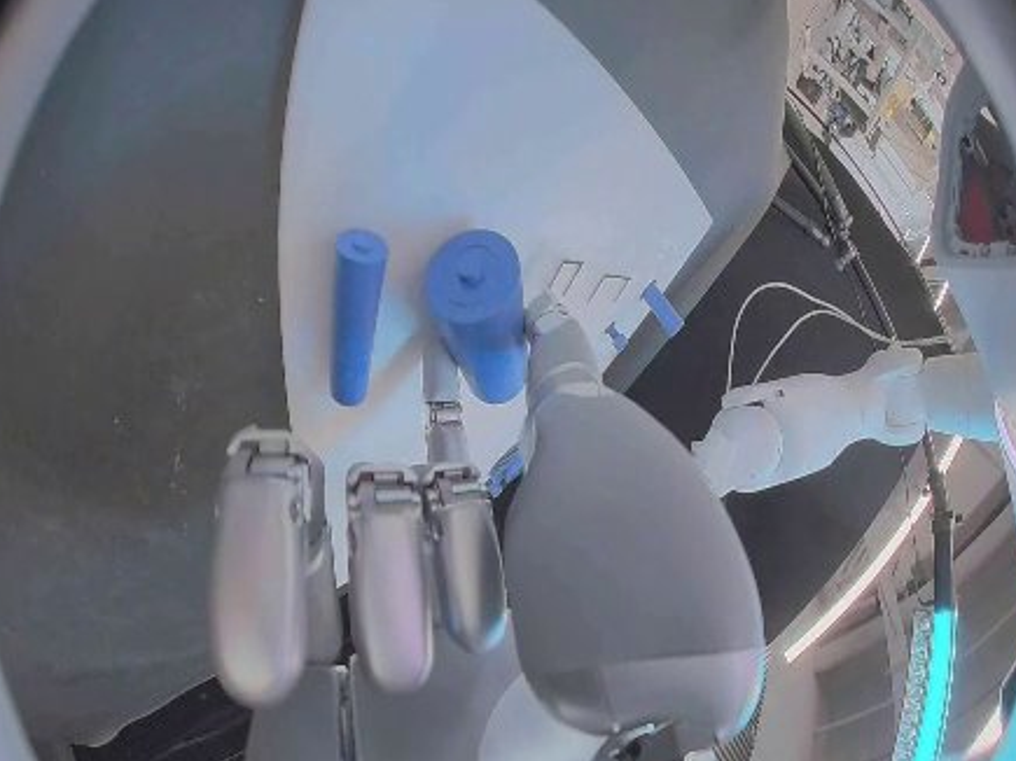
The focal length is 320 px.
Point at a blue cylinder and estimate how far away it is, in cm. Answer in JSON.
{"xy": [360, 255], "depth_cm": 7.2}
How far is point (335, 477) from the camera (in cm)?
16.0
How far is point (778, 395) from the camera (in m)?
0.327
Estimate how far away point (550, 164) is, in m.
0.105
